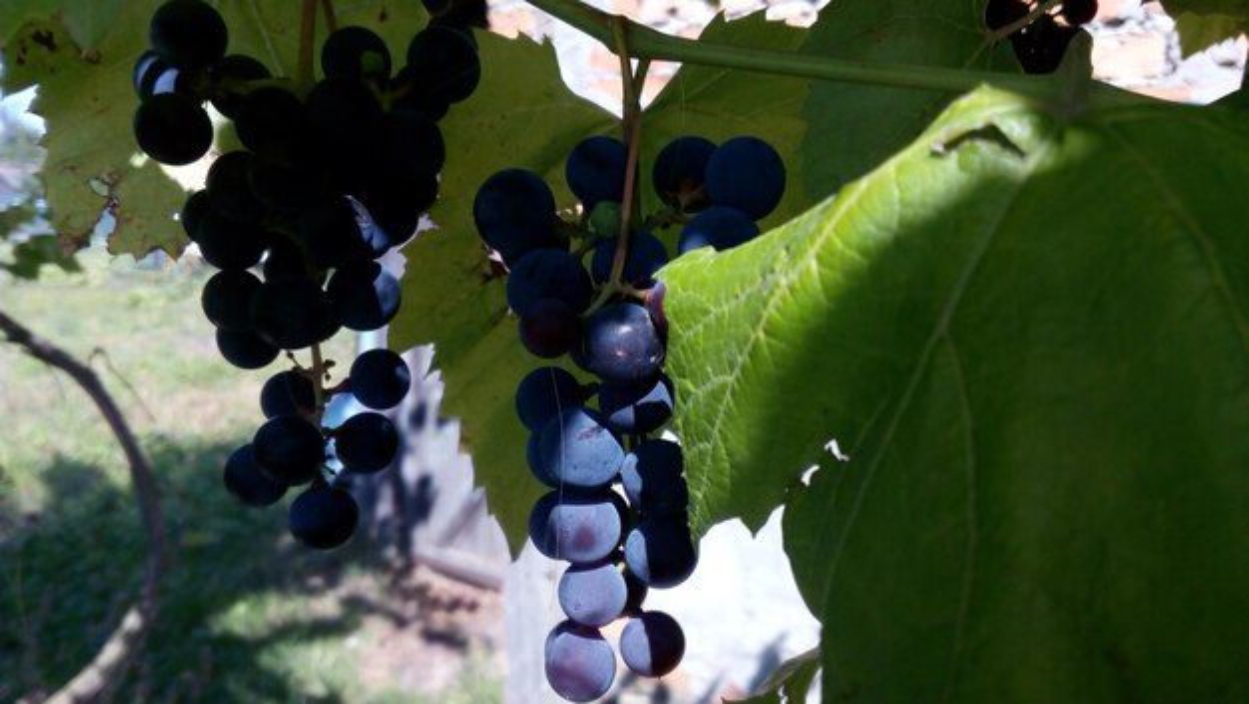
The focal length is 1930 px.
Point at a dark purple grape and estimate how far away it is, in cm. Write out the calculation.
Pixel: (515, 214)
Endpoints: (503, 170), (525, 252)
Size in the image = sqrt((525 - 503)^2 + (252 - 170)^2) = 85 px
Actual size: about 1.6 cm
Depth = focal length * actual size / size in the image = 1930 * 1.6 / 85 = 36.3 cm
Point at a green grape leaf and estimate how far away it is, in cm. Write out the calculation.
Pixel: (543, 150)
Endpoints: (447, 409), (715, 22)
Size in the image = sqrt((715 - 447)^2 + (409 - 22)^2) = 471 px
Actual size: about 10.0 cm
Depth = focal length * actual size / size in the image = 1930 * 10.0 / 471 = 41.0 cm
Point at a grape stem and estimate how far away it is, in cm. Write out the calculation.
Pixel: (633, 146)
Endpoints: (619, 284), (627, 24)
Size in the image = sqrt((627 - 619)^2 + (284 - 24)^2) = 260 px
Actual size: about 4.8 cm
Depth = focal length * actual size / size in the image = 1930 * 4.8 / 260 = 35.6 cm
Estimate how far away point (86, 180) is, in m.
0.436
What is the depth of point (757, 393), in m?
0.297
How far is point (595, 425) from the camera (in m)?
0.349
